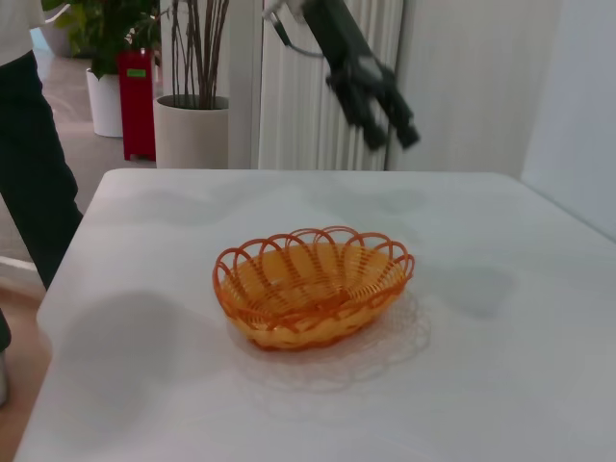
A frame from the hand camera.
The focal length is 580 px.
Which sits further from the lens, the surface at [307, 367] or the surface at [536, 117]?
the surface at [536, 117]
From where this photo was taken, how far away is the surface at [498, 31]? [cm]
100 cm
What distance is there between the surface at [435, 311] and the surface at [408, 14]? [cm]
114 cm
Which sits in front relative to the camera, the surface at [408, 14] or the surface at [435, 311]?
the surface at [435, 311]
